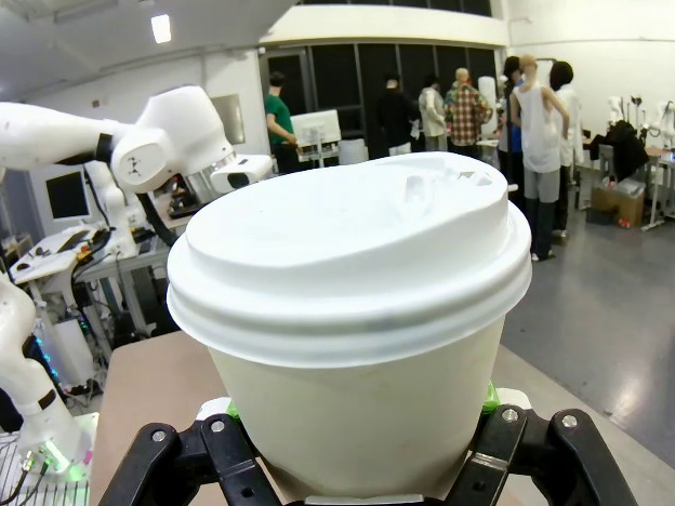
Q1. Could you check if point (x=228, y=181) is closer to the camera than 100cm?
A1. yes

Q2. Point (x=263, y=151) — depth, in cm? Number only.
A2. 621.8

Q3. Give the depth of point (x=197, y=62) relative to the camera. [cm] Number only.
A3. 541.1

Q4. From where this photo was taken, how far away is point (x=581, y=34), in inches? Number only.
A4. 201.9

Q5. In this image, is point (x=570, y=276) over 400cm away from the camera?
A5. no

